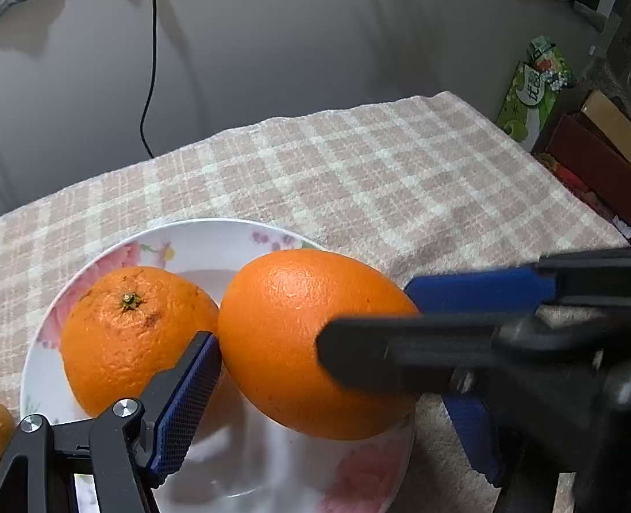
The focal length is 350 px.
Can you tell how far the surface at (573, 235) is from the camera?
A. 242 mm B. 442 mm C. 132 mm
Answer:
A
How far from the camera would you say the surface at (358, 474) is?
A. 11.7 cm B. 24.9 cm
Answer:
A
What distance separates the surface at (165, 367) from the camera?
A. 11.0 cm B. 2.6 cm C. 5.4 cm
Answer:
A
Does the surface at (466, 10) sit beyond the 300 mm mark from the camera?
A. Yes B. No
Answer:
A
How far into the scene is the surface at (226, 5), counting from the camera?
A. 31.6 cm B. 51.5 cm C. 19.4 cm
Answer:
A
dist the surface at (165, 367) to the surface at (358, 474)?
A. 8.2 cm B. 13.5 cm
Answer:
A
